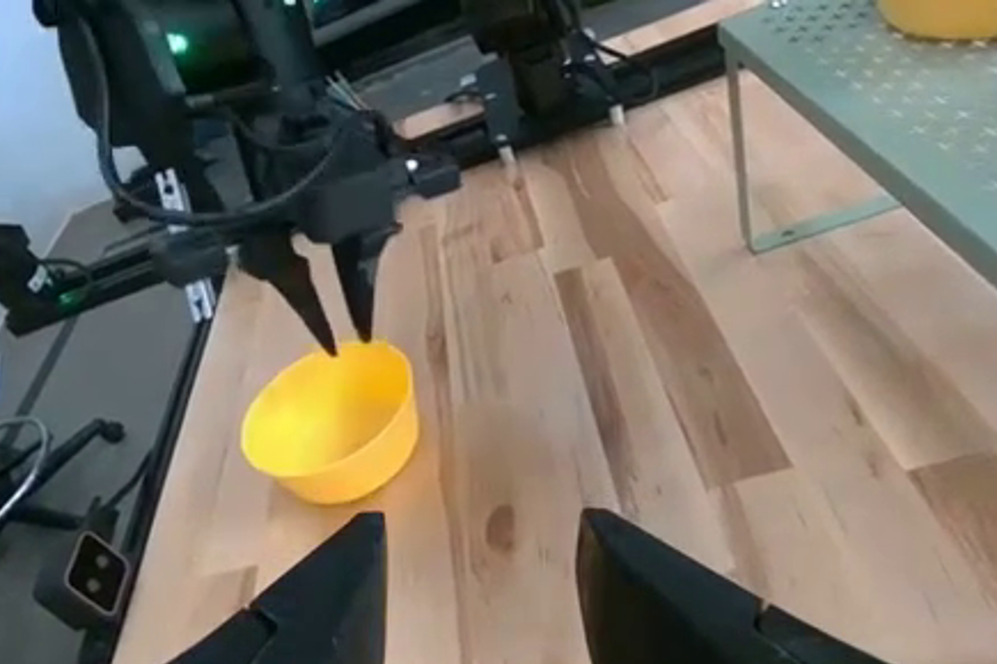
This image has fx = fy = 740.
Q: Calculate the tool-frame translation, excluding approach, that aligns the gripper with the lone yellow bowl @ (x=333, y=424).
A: Left by 7.0 cm / down by 13.4 cm
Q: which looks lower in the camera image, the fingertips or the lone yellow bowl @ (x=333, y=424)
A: The fingertips
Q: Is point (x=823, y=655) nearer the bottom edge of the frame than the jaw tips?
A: Yes
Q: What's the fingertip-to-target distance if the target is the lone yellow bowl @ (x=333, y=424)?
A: About 41.5 cm
